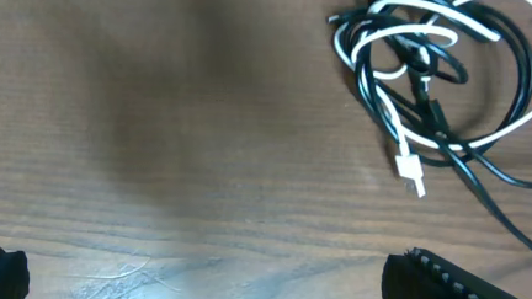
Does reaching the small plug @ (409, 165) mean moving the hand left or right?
Right.
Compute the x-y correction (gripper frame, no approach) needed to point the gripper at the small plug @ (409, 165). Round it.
Move the gripper 12 centimetres to the right and 5 centimetres down.
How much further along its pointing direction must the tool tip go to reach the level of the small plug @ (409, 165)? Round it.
I'd say 13 centimetres.
